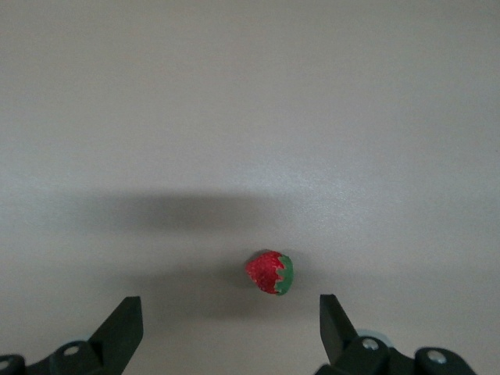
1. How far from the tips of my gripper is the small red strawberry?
68 mm
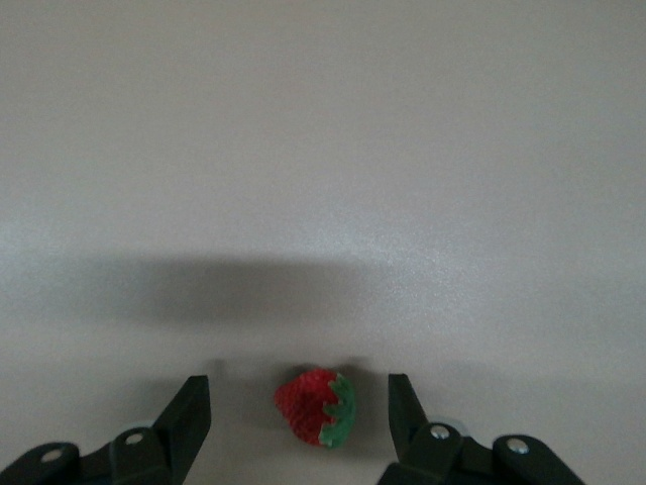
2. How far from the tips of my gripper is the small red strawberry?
14 mm
